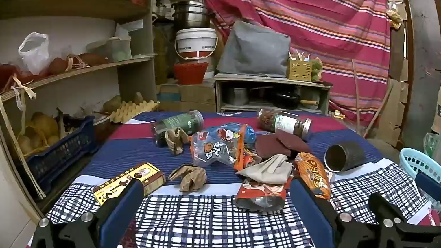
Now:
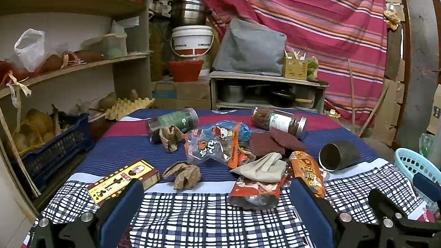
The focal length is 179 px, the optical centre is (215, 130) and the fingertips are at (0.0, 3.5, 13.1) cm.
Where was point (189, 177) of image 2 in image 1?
[195, 180]
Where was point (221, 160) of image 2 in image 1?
[227, 162]
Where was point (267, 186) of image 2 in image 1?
[273, 187]
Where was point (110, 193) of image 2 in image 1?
[116, 195]
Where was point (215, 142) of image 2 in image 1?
[220, 144]
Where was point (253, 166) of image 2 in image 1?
[259, 168]
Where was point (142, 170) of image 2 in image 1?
[148, 173]
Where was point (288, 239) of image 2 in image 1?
[294, 241]
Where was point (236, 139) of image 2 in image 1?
[241, 141]
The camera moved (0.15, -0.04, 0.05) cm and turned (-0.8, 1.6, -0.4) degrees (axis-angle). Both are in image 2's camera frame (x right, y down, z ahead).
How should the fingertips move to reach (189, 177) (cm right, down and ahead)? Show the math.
Same point in image 1: (195, 180)
Lens distortion: small
Without the rotation = (195, 180) rotated by (0.8, -1.6, 0.4) degrees = (190, 177)
Disparity in x = 190 - 189 = 1 px, too small to triangulate
Depth by eye ≈ 25.5 cm
Right of the camera ≈ -3.9 cm
Down from the camera ≈ 7.0 cm
From the fingertips = (right, down, depth) - fingertips = (-3.9, 7.0, 25.5) - (0.0, 3.5, 13.1) = (-3.9, 3.5, 12.4) cm
Between the fingers? no
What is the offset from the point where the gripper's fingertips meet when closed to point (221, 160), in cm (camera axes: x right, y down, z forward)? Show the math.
Same point in image 1: (227, 162)
Lens distortion: small
Without the rotation = (227, 162) rotated by (0.8, -1.6, 0.4) degrees = (222, 159)
Disparity in x = 222 - 221 = 1 px, too small to triangulate
Depth by eye ≈ 30.4 cm
Right of the camera = (x - centre x) * depth / focal length = (221 - 215) * 30.4 / 179 = 1.0 cm
Down from the camera = (y - centre y) * depth / focal length = (160 - 130) * 30.4 / 179 = 5.1 cm
From the fingertips = (right, down, depth) - fingertips = (1.0, 5.1, 30.4) - (0.0, 3.5, 13.1) = (1.0, 1.6, 17.3) cm
Between the fingers? no
